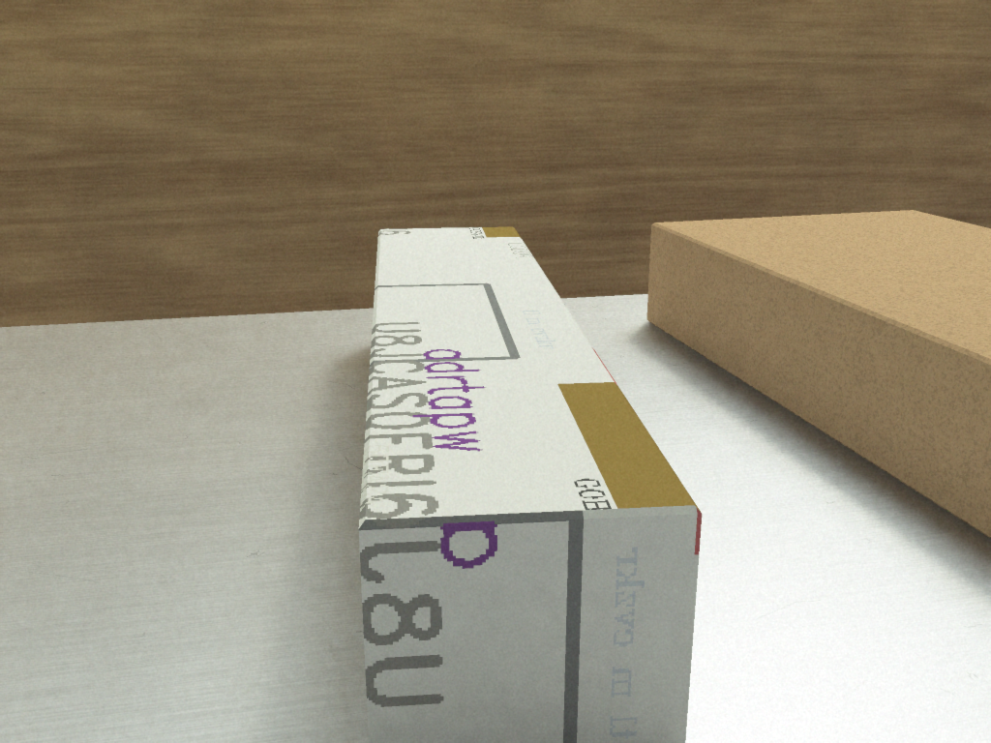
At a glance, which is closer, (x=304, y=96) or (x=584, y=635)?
(x=584, y=635)

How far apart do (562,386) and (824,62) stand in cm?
53.5

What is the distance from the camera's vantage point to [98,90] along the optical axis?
54.7 centimetres

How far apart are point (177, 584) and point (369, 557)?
0.070 m

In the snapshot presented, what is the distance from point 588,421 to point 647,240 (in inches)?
19.75

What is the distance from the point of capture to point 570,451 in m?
0.141

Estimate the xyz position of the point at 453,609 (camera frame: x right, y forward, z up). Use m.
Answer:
(-0.005, 0.125, -0.030)

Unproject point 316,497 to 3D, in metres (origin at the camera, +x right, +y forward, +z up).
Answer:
(-0.037, 0.210, -0.026)

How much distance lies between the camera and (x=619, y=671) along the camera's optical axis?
131 mm

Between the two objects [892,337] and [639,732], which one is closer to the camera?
[639,732]

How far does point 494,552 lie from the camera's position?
123 millimetres

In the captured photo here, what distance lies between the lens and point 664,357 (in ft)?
0.994

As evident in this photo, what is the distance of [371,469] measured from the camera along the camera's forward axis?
0.135m

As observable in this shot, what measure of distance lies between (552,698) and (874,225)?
24.2cm

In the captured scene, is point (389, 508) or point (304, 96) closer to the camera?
point (389, 508)

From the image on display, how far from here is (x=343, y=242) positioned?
23.61 inches

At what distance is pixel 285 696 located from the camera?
146 mm
